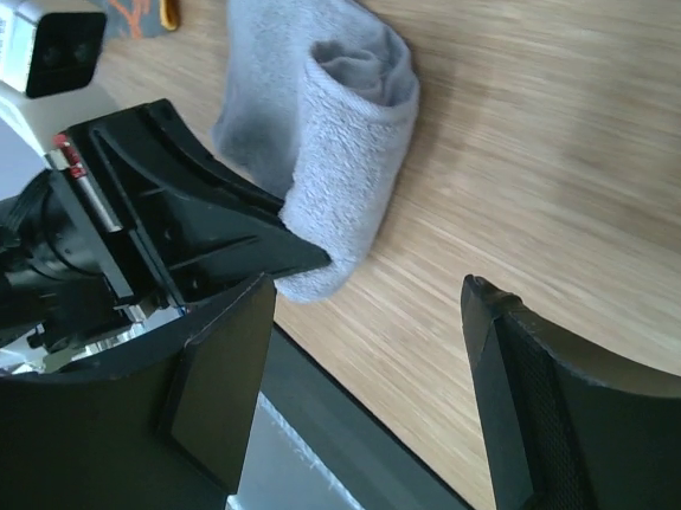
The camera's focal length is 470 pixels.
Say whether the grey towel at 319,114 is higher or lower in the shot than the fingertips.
Higher.
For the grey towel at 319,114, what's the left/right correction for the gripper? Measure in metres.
0.020m to the left.
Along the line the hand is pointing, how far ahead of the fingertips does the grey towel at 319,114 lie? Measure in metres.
0.075m.
